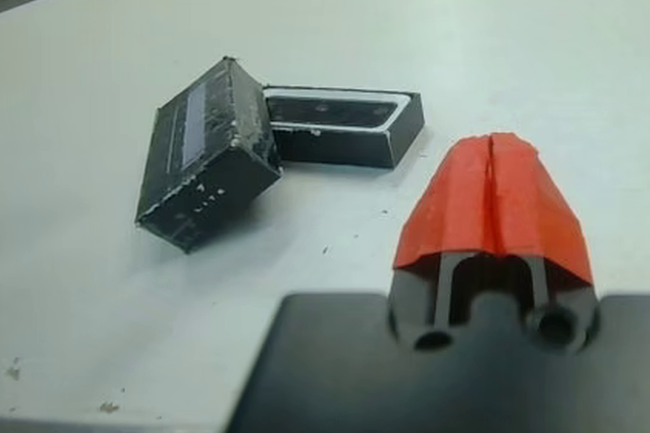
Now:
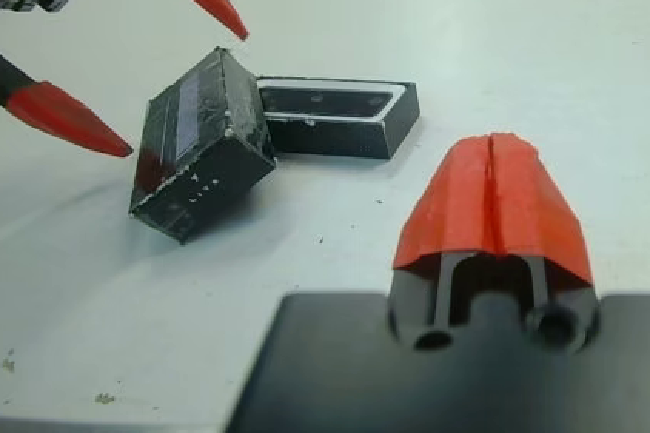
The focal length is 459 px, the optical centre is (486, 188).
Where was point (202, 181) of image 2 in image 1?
[208, 190]
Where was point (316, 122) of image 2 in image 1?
[321, 132]
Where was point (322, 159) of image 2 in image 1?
[327, 168]
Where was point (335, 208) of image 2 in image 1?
[338, 218]
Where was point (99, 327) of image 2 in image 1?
[104, 334]
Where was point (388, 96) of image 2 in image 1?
[393, 106]
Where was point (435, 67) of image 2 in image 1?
[439, 76]
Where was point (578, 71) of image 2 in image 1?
[581, 82]
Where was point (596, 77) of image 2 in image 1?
[600, 88]
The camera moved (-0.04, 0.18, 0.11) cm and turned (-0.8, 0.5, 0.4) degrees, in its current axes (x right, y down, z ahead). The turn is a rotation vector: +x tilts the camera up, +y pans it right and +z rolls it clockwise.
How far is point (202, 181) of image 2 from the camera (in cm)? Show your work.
Same point in image 1: (208, 190)
Lens distortion: small
With the camera's turn undone = (208, 190) rotated by (0.8, -0.5, -0.4) degrees = (202, 186)
Disparity in y = 186 − 181 = 5 px, too small to triangulate
Depth by eye ≈ 19.2 cm
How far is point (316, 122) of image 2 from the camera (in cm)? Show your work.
Same point in image 1: (321, 132)
Lens distortion: small
With the camera's turn undone = (321, 132) rotated by (0.8, -0.5, -0.4) degrees = (316, 126)
Disparity in y = 126 − 122 = 4 px, too small to triangulate
Depth by eye ≈ 23.6 cm
